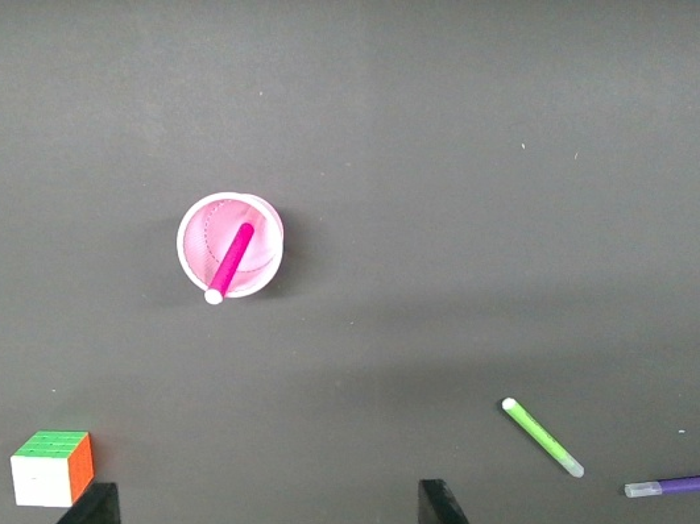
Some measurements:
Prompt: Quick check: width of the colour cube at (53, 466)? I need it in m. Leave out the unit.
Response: 0.086

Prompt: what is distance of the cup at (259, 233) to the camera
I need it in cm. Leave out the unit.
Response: 52.3

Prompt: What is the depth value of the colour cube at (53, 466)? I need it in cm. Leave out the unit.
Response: 54.1

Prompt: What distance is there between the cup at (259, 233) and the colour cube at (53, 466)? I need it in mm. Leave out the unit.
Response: 330

